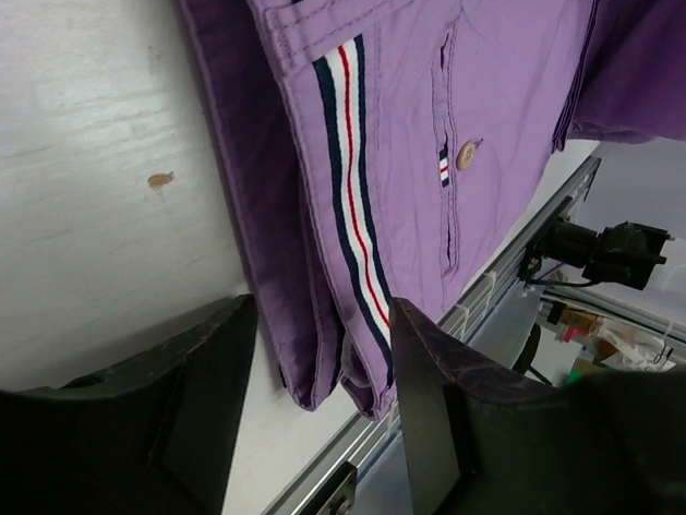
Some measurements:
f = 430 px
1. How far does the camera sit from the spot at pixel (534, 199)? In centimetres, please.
50.5 cm
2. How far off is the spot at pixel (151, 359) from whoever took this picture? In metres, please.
0.088 m
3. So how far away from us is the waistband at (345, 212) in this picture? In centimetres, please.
14.1 cm
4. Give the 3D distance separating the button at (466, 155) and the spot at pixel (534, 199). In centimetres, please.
32.1 cm
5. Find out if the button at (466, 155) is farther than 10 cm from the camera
yes
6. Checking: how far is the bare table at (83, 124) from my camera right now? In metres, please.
0.091 m
